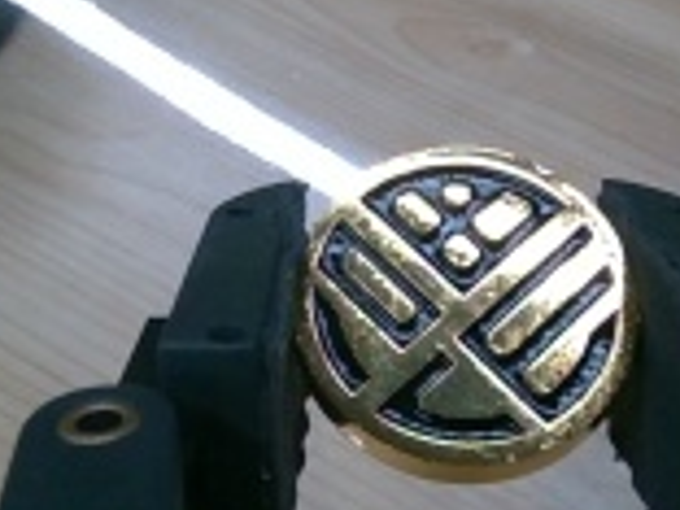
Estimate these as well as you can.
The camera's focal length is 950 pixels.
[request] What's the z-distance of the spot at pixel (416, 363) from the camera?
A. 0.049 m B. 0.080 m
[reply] B
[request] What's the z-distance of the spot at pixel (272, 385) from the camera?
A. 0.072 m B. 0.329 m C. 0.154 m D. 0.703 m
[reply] A
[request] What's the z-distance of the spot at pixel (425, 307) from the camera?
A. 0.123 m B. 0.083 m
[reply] B
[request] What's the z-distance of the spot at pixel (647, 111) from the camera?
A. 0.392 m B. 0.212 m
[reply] B
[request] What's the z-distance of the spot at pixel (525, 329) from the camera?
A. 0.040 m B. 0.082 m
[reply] B
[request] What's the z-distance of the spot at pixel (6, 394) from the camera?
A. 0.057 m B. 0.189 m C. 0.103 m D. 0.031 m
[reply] B
